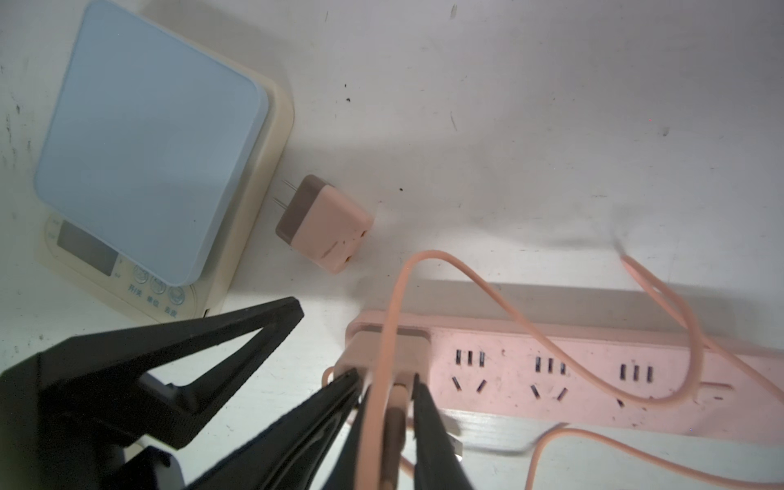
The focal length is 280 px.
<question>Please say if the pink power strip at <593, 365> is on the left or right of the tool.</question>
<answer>right</answer>
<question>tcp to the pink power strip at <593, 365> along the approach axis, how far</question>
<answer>roughly 4.1 cm</answer>
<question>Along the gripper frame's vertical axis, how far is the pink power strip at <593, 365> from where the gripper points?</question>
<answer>down 3.1 cm</answer>
